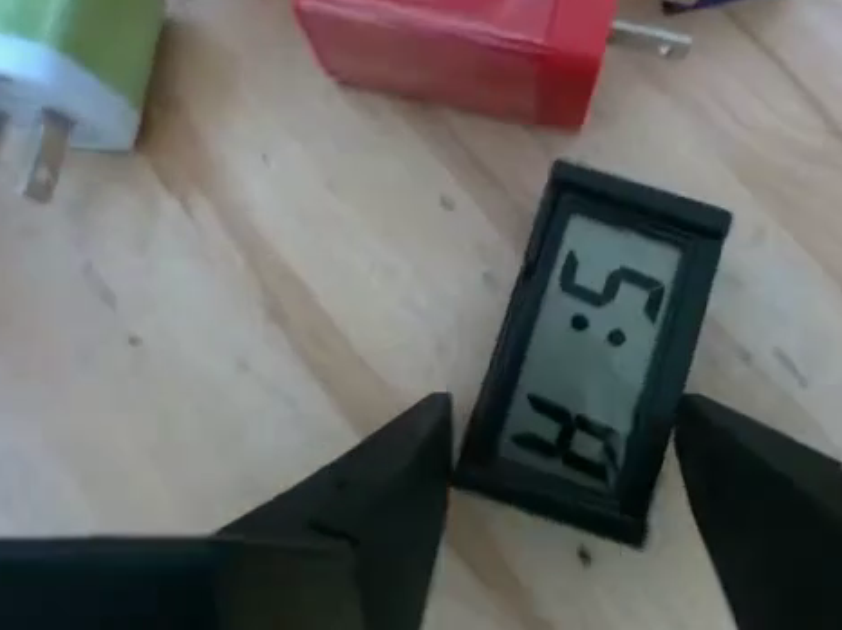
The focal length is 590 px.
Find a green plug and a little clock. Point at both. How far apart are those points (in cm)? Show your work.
Green plug: pixel (35, 55), depth ≈ 9.7 cm
Little clock: pixel (589, 349), depth ≈ 10.4 cm
Gap across the image ≈ 10.6 cm
Depth gap = 10.4 - 9.7 = 0.7 cm
Distance = sqrt(gap across the image^2 + depth gap^2) = sqrt(10.6^2 + 0.7^2) = 10.6 cm
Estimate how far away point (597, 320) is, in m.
0.103
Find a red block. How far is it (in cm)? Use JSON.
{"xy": [459, 44], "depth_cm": 10.1}
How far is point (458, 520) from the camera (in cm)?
11.5
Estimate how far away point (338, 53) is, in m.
0.113
